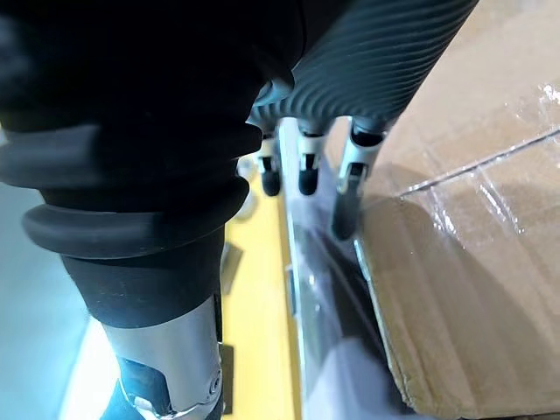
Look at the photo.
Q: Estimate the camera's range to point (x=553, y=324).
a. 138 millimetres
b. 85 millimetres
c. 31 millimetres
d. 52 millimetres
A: b.
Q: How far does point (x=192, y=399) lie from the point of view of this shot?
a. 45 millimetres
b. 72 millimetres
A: b.
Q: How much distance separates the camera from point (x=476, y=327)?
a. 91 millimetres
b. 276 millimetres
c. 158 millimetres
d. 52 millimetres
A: a.
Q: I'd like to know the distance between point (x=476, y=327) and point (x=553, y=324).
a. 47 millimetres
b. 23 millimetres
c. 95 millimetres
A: b.
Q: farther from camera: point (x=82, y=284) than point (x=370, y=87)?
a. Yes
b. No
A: b.
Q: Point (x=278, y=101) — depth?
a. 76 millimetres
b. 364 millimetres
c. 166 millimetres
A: a.
